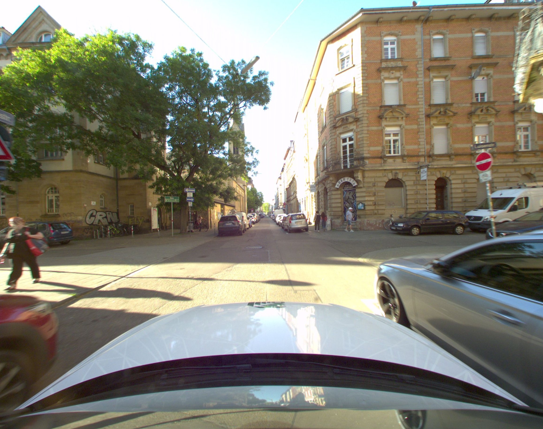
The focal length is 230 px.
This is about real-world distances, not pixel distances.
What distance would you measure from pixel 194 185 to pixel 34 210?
1214 centimetres

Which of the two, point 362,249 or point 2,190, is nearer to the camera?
point 362,249

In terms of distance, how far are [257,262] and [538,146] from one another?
76.4ft

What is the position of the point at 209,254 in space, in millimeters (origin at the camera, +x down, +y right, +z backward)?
(1562, -2428, -8791)

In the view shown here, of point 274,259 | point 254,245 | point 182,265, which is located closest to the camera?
point 182,265

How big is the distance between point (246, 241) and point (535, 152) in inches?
861

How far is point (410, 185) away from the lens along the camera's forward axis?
17118 millimetres

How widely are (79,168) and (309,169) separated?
2328 cm

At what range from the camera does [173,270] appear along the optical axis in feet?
21.1

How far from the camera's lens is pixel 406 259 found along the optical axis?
322 cm

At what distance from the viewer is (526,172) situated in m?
17.4

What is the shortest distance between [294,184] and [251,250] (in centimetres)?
3624

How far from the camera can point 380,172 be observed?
17.1m

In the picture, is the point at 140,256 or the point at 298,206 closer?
the point at 140,256

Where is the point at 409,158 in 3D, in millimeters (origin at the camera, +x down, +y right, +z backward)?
(-4039, 10114, -17110)

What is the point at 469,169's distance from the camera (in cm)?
1734

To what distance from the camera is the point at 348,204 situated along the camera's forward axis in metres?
18.4

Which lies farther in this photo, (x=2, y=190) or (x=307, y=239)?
(x=2, y=190)

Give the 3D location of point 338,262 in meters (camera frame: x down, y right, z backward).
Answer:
(1.45, 2.07, -7.11)

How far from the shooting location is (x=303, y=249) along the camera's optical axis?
381 inches

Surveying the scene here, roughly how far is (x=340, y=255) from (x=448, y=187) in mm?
14871

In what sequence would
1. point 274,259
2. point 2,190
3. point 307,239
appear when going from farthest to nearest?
point 2,190, point 307,239, point 274,259

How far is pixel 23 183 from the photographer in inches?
650
